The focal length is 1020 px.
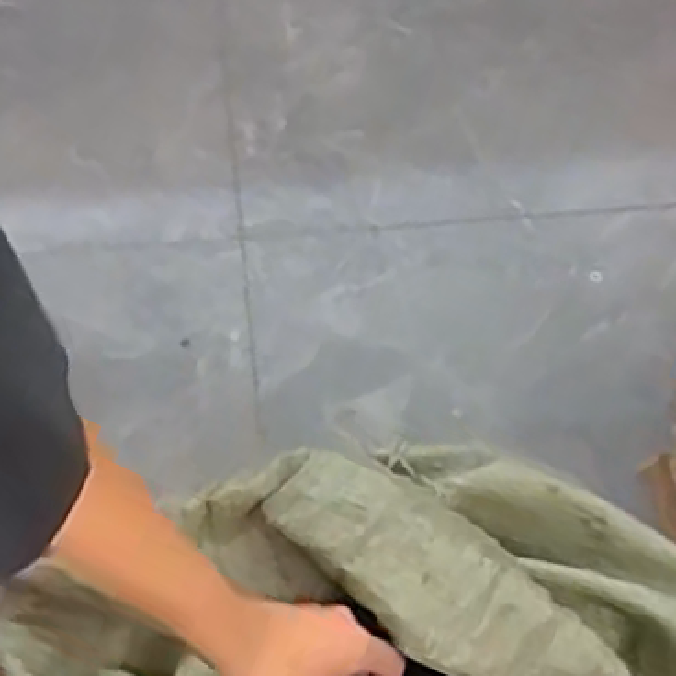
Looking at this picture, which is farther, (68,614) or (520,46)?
(520,46)

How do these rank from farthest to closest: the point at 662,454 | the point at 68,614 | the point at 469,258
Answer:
the point at 469,258, the point at 662,454, the point at 68,614

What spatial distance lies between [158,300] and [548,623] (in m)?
0.710

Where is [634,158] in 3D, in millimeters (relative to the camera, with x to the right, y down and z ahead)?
(373, -228, 1304)

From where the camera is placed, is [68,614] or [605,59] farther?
[605,59]

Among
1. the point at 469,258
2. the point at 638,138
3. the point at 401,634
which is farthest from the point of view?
the point at 638,138

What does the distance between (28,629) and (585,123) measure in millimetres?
939

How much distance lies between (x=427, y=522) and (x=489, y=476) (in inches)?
3.45

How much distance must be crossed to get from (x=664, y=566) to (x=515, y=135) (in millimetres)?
750

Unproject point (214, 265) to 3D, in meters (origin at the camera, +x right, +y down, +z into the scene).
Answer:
(-0.146, -0.086, 1.190)

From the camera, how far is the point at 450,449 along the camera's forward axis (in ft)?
2.392

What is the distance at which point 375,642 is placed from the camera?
59.0 centimetres

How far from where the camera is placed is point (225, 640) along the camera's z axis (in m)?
0.522

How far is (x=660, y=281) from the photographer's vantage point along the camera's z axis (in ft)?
4.019

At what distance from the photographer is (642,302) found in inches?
47.89

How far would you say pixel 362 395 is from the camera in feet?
3.734

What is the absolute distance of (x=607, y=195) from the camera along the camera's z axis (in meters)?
1.258

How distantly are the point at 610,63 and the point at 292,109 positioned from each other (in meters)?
0.435

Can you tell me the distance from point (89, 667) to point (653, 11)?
1139 mm

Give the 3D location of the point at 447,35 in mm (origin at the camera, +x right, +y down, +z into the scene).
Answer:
(142, -394, 1319)

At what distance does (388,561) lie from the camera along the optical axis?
612mm

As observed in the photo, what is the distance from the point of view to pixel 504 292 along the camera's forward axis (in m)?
1.194

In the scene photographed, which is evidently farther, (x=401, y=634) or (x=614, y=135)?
(x=614, y=135)
